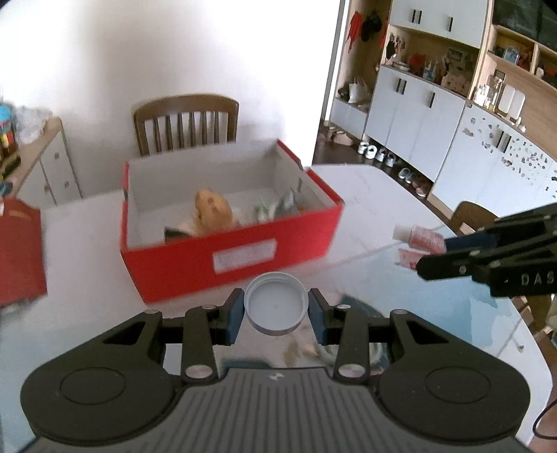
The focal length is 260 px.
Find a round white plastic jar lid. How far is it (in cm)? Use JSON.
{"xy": [276, 302], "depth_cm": 15.2}
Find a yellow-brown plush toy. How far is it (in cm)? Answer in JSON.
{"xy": [212, 209], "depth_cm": 35.7}
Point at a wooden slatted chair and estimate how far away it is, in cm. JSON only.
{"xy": [187, 105], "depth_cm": 97.0}
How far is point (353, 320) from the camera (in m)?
0.09
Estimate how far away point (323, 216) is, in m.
0.33
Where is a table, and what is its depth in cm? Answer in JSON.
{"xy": [435, 303], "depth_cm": 35.5}
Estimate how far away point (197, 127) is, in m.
1.07
